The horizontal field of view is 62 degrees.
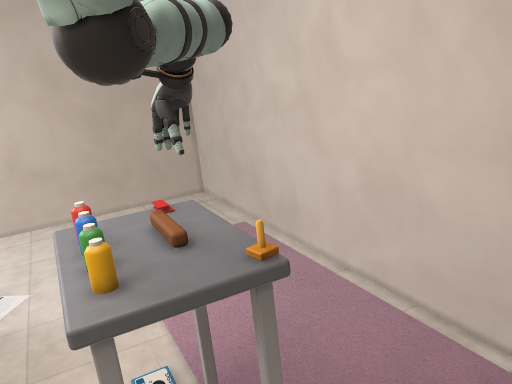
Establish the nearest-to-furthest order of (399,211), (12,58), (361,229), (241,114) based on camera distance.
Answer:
(399,211) < (361,229) < (241,114) < (12,58)

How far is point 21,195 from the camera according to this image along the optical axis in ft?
12.06

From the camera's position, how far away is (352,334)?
1791mm

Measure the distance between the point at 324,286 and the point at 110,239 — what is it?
4.618 ft

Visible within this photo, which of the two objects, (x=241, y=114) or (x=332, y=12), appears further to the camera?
(x=241, y=114)

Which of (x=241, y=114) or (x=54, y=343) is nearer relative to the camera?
(x=54, y=343)

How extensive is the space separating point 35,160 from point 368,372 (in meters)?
3.29

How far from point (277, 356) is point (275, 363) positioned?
0.63 inches

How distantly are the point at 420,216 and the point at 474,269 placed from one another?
0.30 meters

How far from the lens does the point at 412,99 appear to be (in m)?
1.74

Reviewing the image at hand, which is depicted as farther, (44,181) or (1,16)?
(44,181)

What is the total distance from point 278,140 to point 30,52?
2.29 meters

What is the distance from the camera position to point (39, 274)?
280.5cm

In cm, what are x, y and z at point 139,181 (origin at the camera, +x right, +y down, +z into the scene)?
(-113.7, -10.2, 412.1)

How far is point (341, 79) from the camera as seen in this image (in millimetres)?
2105

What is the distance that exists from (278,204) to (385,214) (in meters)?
1.08

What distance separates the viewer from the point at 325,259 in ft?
8.37

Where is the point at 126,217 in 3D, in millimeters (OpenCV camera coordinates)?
(-379, 75, 1237)

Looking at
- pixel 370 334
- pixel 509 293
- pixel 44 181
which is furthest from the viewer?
pixel 44 181

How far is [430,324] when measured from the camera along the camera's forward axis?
181.9 cm

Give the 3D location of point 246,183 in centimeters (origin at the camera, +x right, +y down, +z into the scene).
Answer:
(-7.7, -6.9, 342.4)

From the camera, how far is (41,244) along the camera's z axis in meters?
3.39

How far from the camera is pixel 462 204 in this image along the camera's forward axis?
1.63 m
